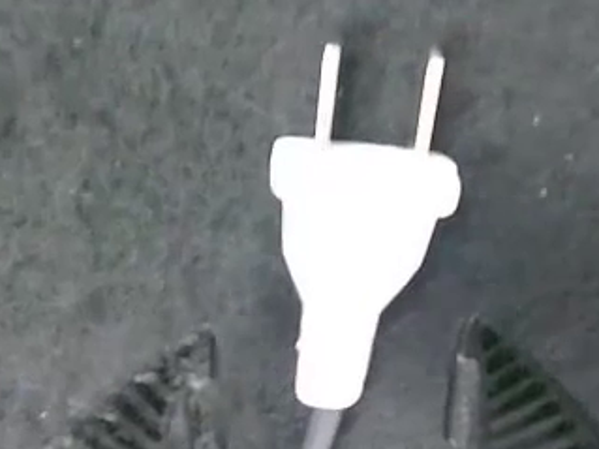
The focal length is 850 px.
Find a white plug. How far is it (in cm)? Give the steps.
Position in the image: (363, 203)
Edges: (282, 232), (452, 212)
Size in pixels = √((452 - 282)² + (232 - 212)²) = 171 px
Physical size ≈ 2.4 cm
Distance from the camera = focal length × physical size / size in pixels = 850 × 2.4 / 171 = 11.9 cm
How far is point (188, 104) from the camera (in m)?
0.115
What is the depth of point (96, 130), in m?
0.117
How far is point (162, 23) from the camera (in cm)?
11.0
